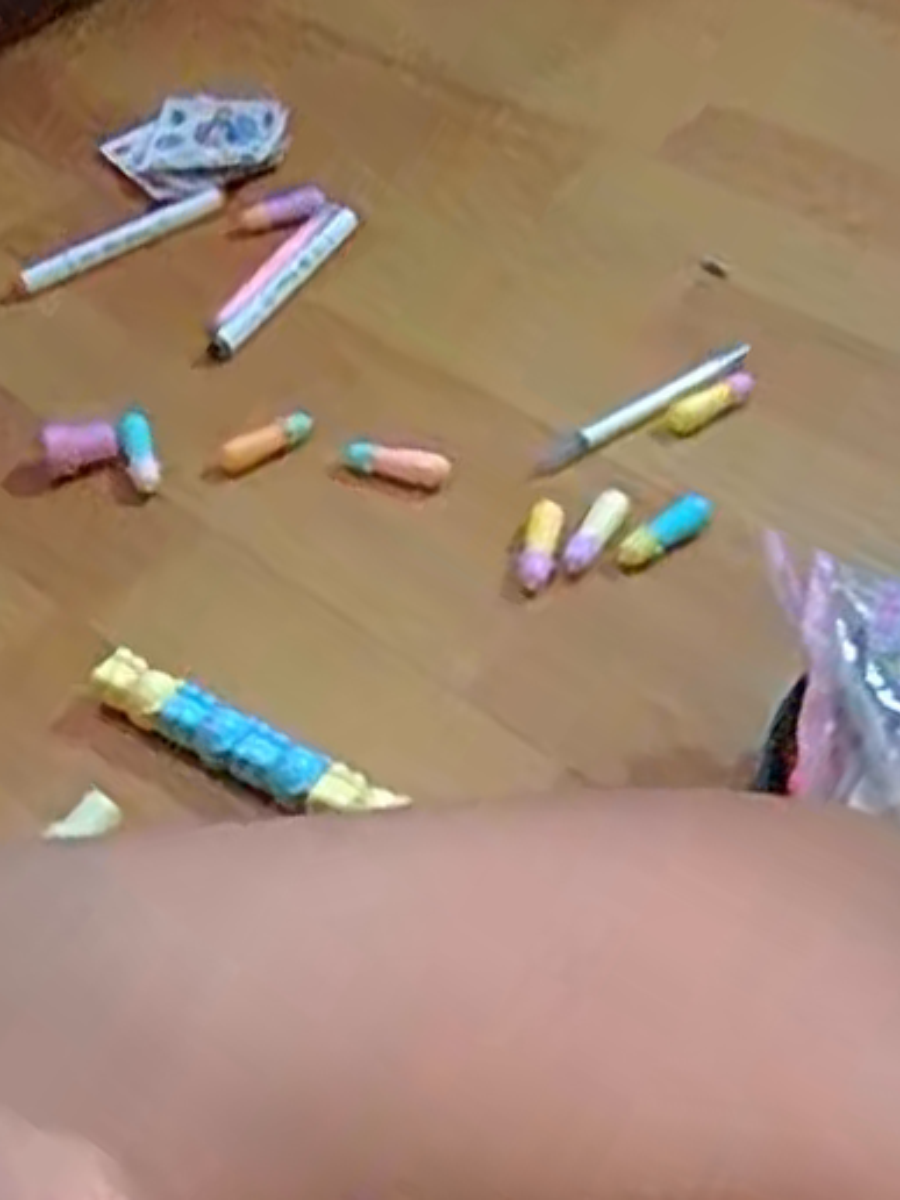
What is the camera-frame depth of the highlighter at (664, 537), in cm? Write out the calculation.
Opposite edges: (618, 568), (710, 499)
True span across the line of sight: about 5.3 cm
Apparent span = sqrt((710 - 618)^2 + (568 - 499)^2) = 115 px
Focal length: about 1470 px
Depth = focal length * true span / apparent span = 1470 * 5.3 / 115 = 67.7 cm
